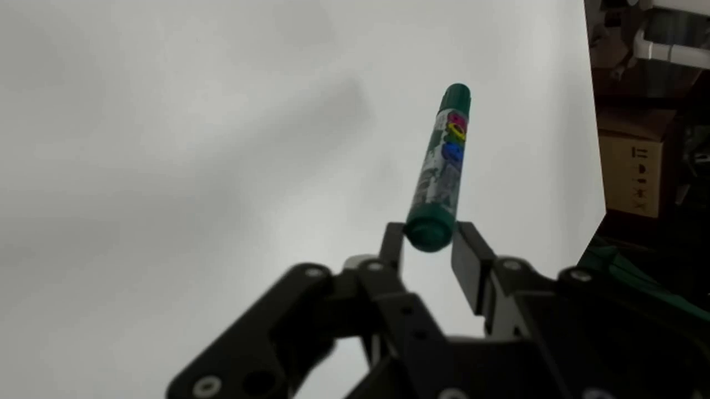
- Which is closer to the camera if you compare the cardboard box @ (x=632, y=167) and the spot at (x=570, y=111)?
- The spot at (x=570, y=111).
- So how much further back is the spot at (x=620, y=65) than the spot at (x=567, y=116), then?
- 52.6 inches.
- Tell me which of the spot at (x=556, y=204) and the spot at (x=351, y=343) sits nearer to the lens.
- The spot at (x=351, y=343).
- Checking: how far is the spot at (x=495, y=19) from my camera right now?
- 13.8 inches.
